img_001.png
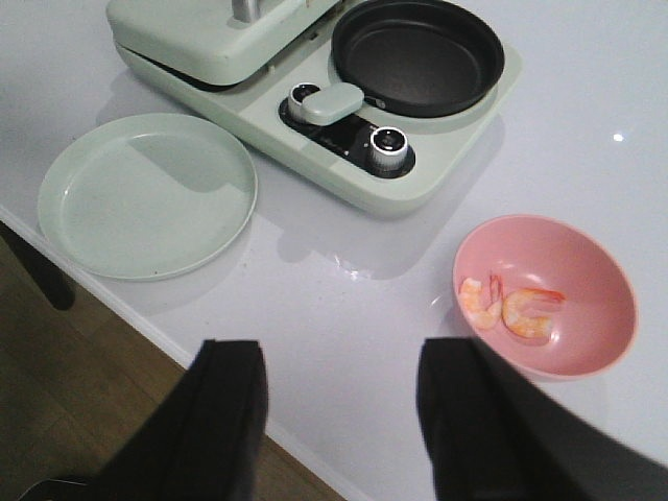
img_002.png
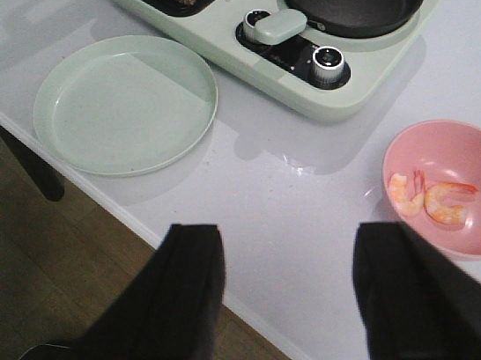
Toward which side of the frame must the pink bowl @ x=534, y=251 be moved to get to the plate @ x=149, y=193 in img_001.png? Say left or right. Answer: Left
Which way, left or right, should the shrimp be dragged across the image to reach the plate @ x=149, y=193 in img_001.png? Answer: Left
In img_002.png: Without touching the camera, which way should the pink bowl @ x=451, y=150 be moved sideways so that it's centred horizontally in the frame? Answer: Left
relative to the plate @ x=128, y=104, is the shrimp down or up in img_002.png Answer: Down
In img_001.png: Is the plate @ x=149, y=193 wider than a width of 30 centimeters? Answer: Nope
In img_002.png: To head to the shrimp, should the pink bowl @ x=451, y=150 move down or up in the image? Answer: Down
